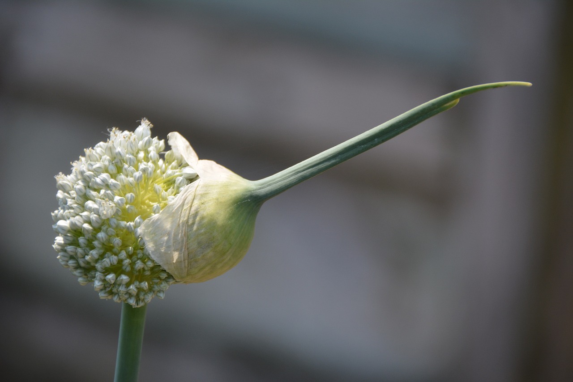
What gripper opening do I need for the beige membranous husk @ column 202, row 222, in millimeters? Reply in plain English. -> The beige membranous husk @ column 202, row 222 is roughly 38 millimeters across.
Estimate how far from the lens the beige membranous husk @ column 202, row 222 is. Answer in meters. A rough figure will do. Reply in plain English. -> The beige membranous husk @ column 202, row 222 is at a depth of 0.17 meters.
